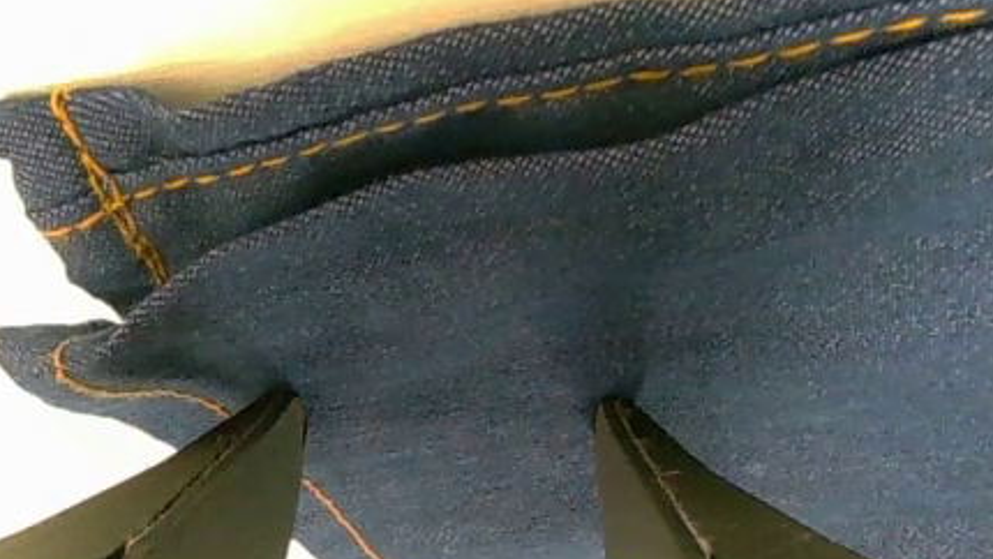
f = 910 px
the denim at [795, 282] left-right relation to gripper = right
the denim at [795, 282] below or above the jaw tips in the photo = above
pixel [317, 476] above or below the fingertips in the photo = below
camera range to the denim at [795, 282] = 4.5 inches
